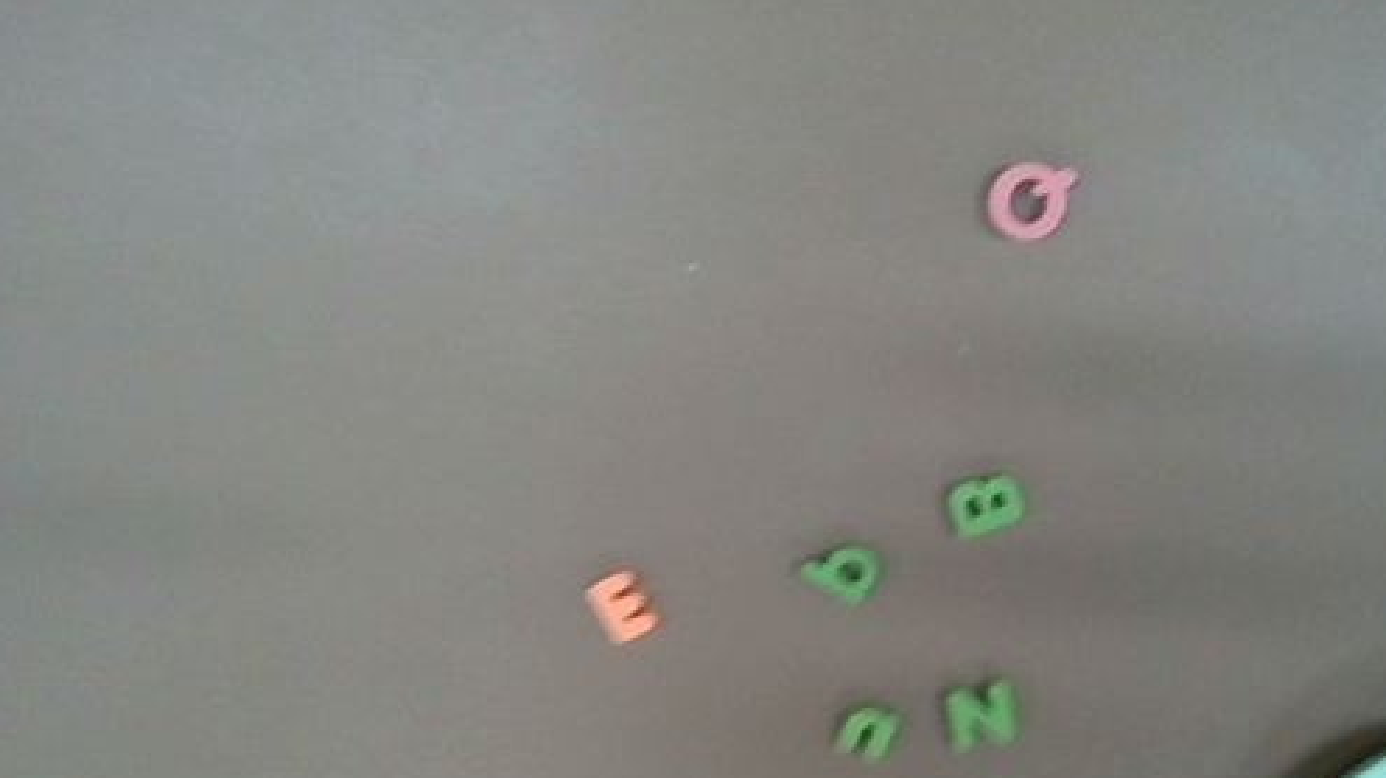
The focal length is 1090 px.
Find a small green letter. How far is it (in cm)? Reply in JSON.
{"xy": [984, 505], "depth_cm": 50.8}
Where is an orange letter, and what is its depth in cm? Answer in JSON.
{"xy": [623, 605], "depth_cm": 51.5}
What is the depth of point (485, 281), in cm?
47.9
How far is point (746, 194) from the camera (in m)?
0.472
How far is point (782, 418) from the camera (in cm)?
49.9
